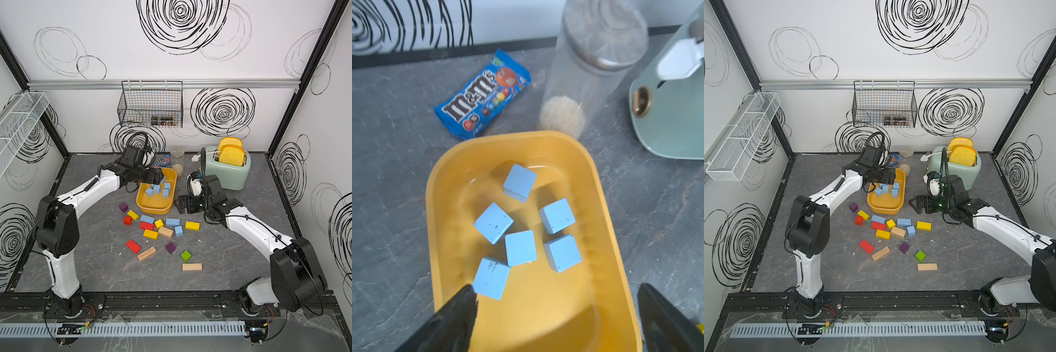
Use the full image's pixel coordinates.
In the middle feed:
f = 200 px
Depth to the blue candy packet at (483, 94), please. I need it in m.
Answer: around 0.276 metres
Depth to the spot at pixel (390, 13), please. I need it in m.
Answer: around 0.280 metres
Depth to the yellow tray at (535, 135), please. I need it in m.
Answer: around 0.207 metres
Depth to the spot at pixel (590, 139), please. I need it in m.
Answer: around 0.289 metres
